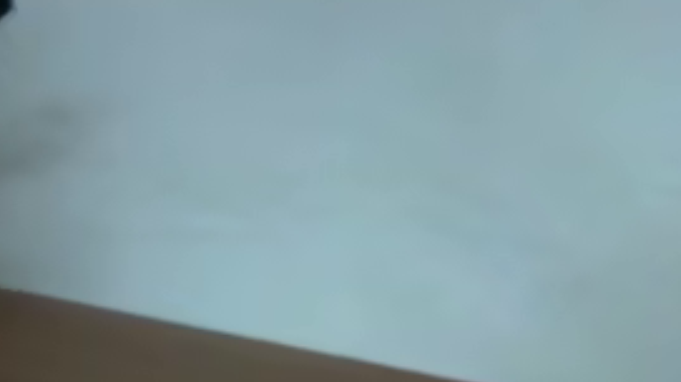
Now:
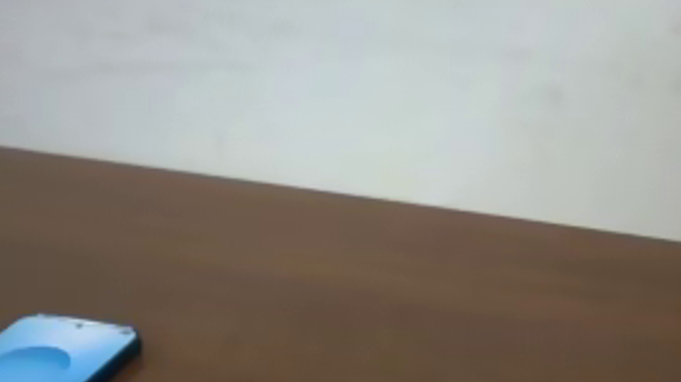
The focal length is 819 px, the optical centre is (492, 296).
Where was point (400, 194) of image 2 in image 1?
[430, 368]
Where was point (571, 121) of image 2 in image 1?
[596, 311]
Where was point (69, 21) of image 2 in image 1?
[140, 193]
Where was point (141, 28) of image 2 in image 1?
[205, 204]
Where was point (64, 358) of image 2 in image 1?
out of view
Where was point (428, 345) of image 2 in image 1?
out of view
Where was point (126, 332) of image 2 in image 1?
out of view
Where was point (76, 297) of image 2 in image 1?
out of view
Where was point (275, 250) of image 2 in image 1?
out of view
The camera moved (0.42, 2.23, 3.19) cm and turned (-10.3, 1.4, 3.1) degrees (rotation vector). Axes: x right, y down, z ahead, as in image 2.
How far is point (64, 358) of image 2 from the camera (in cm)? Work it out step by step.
In image 1: out of view, so can't triangulate
Depth ≈ 41.5 cm
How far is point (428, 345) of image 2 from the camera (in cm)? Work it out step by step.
In image 1: out of view, so can't triangulate
Depth ≈ 47.0 cm
